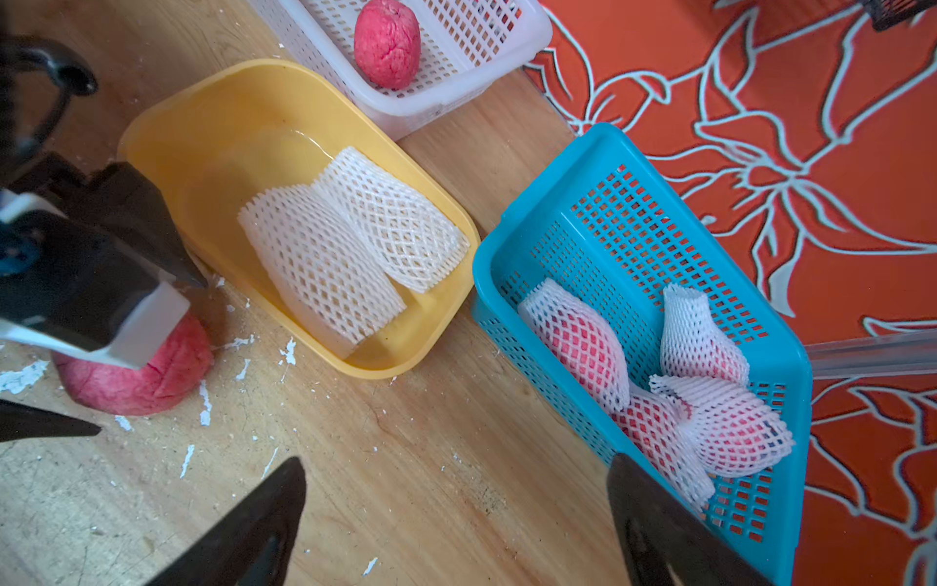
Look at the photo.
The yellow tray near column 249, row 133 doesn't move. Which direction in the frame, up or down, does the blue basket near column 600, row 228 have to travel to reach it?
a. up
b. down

a

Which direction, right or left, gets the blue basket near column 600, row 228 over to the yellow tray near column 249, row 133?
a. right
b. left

b

